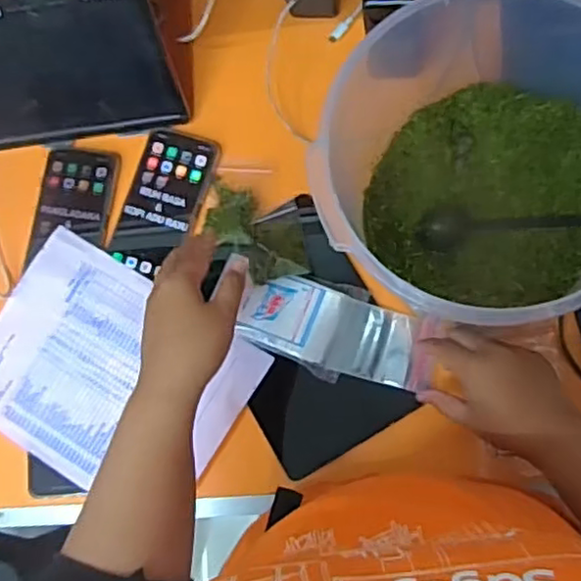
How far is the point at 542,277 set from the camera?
1.740 ft

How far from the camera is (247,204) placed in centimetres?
68.7

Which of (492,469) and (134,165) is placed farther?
(134,165)

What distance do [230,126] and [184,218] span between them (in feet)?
0.37

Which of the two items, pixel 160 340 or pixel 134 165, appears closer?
pixel 160 340

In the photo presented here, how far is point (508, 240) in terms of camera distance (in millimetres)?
574

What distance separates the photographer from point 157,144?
73.5 cm

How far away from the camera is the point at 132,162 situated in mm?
736

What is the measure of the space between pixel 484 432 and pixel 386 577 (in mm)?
246

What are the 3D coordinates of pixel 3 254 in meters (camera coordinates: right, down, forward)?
(-0.306, -0.037, 0.745)

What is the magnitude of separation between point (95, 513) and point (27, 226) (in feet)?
1.29

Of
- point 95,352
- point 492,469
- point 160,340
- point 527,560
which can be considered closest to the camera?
point 527,560

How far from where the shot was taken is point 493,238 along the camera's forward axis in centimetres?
58.2

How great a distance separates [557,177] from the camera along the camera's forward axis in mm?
561

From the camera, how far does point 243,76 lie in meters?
0.74

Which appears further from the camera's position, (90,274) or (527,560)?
(90,274)

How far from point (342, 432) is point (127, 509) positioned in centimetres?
37.7

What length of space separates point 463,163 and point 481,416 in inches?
9.04

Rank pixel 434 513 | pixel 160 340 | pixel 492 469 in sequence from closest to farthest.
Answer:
1. pixel 434 513
2. pixel 160 340
3. pixel 492 469

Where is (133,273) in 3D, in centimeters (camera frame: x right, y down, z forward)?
(-16.2, -1.6, 70.9)

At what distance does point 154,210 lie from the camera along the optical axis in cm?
72.3

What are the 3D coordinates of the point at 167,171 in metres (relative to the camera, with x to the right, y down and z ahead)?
(-0.129, -0.125, 0.728)

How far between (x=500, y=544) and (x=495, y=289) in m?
0.27
